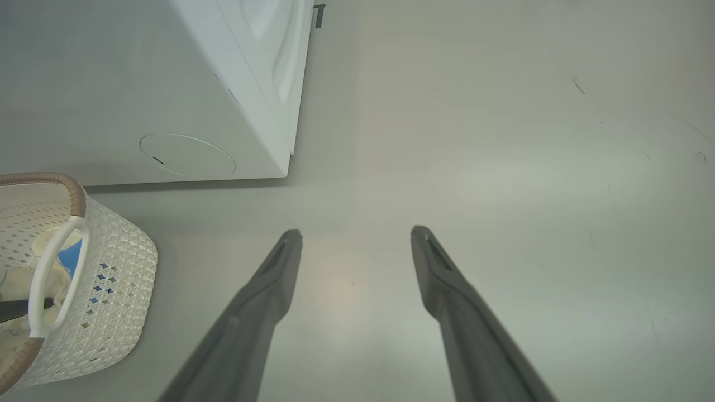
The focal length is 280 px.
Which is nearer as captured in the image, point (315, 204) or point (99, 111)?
point (99, 111)

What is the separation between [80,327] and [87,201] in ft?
0.399

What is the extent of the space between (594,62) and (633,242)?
1.039 ft

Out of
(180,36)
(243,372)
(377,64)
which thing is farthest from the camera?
(377,64)

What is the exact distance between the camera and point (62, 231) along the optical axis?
23.7cm

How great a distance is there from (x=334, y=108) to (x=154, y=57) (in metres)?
0.288

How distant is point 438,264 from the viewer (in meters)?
0.094

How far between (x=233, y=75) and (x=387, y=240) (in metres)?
0.254

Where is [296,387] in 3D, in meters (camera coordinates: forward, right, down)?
(0.309, -0.069, 0.208)

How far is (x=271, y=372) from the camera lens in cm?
31.8

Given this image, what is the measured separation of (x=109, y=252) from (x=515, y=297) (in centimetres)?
45.4

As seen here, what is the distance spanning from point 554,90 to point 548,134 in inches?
3.59

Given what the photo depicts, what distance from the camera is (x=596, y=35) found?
1.571 ft

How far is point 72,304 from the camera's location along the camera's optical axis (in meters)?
0.241

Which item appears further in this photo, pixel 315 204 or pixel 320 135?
pixel 320 135

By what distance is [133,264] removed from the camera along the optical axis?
320 mm

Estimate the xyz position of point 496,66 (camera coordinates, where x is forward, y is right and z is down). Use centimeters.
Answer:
(47.0, 23.7, -23.2)

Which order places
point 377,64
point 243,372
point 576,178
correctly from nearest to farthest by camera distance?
point 243,372 → point 576,178 → point 377,64

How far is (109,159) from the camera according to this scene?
0.350 metres

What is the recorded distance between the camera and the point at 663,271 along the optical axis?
0.316 m

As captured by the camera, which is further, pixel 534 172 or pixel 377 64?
pixel 377 64

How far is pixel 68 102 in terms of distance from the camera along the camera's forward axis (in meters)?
0.253

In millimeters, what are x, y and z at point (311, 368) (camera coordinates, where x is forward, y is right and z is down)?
(315, -52, 190)
